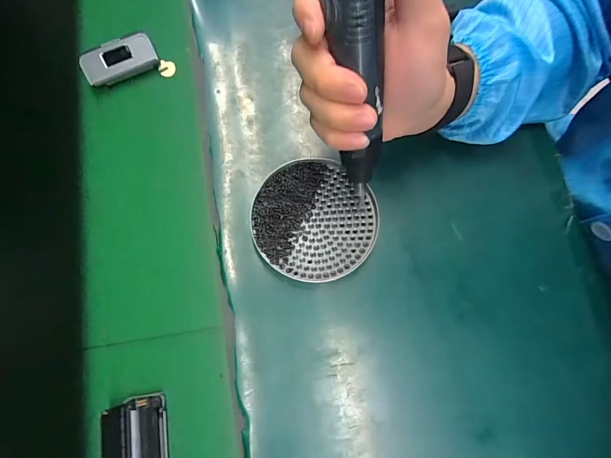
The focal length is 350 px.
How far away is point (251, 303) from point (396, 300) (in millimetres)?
132

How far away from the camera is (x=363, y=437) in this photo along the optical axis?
29.4cm

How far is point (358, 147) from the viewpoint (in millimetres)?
239

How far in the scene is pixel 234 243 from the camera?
0.326m

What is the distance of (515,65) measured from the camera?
0.276 meters

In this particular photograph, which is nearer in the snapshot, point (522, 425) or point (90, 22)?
point (522, 425)

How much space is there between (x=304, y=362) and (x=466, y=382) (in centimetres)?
14.1

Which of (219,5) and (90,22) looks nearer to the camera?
(219,5)

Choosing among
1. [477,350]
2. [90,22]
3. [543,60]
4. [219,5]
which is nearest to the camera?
[543,60]

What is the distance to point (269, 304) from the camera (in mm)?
316

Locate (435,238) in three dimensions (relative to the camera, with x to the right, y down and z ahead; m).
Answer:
(0.126, 0.009, 0.338)

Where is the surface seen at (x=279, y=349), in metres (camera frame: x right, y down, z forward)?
(-0.023, 0.106, 0.308)

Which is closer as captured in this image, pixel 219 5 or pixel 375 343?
pixel 375 343

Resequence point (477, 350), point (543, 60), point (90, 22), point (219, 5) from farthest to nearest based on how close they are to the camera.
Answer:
point (90, 22) > point (219, 5) > point (477, 350) > point (543, 60)

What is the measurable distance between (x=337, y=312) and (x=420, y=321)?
74 millimetres

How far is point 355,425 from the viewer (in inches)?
11.63

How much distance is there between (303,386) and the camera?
0.303m

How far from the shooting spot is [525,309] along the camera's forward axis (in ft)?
1.052

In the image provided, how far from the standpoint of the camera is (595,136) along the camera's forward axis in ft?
1.174

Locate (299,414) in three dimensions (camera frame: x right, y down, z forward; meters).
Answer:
(-0.005, 0.157, 0.299)

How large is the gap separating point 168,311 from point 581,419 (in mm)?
405

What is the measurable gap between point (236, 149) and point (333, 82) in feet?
0.541

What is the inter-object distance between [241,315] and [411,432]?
0.574 feet
